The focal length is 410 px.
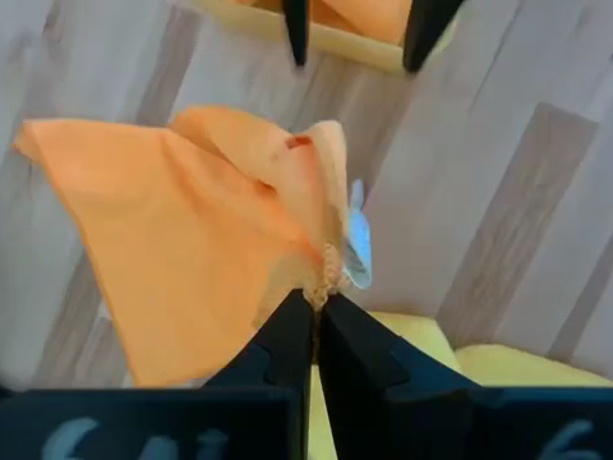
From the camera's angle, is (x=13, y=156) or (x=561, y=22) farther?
(x=13, y=156)

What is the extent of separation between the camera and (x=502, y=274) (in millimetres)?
332

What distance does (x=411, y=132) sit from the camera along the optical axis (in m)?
0.326

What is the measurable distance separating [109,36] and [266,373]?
0.360m

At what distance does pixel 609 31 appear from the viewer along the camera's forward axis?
315mm

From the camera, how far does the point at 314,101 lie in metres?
0.328

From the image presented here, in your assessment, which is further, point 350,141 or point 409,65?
point 350,141

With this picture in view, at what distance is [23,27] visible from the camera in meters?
0.332

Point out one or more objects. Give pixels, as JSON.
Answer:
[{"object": "orange towel", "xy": [325, 266]}]

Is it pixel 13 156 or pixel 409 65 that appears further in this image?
pixel 13 156

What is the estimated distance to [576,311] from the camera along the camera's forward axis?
1.089ft

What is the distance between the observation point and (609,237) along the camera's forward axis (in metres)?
0.326

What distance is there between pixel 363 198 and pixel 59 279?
274 millimetres

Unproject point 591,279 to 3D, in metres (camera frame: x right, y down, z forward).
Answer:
(0.215, 0.037, 0.329)

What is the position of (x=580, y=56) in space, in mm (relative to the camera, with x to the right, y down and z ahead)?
(198, -126, 317)

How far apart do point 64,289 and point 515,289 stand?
377 millimetres

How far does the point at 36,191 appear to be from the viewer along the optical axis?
0.344 meters

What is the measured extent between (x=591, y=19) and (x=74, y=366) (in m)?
0.499
